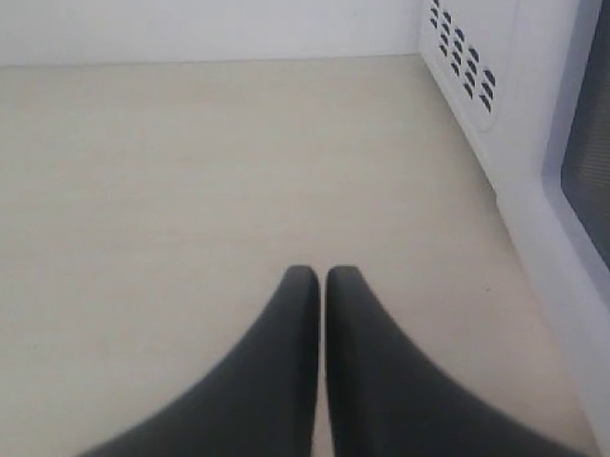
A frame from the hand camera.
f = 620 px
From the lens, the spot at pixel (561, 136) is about 12.8 inches away.
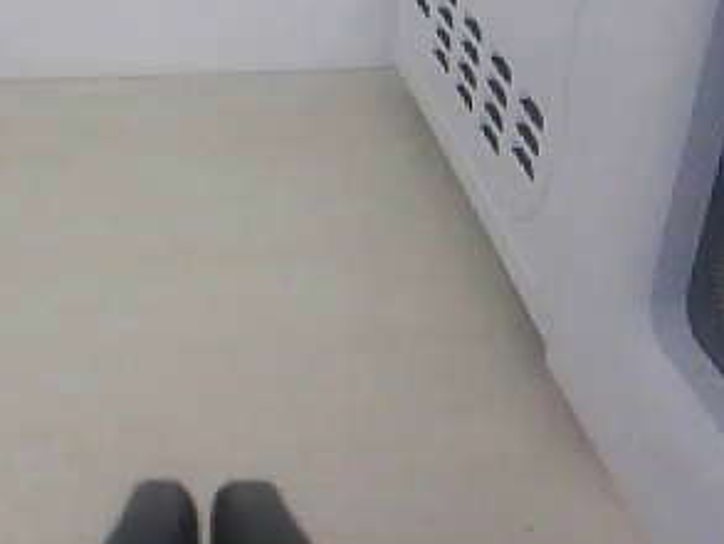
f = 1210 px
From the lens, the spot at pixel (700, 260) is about 13.4 inches away.
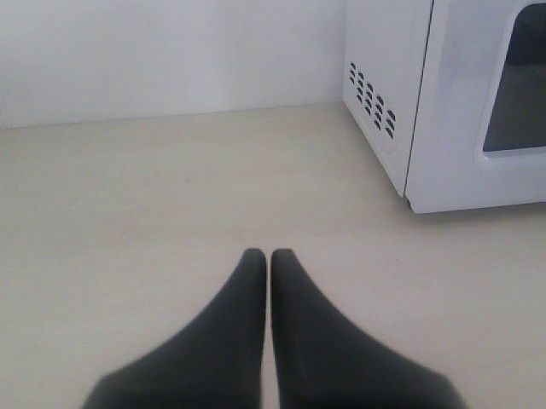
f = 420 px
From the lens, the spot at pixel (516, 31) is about 12.1 inches away.
